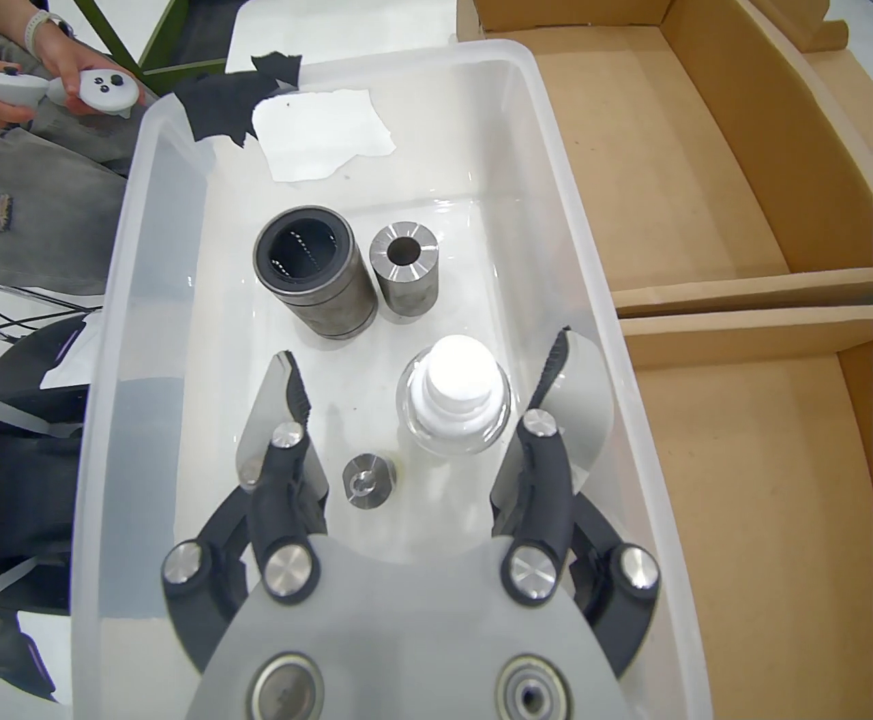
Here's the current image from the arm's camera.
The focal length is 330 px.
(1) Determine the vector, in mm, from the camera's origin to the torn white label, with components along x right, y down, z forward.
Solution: (-61, -121, 187)
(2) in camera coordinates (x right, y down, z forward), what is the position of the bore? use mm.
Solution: (-12, -54, 184)
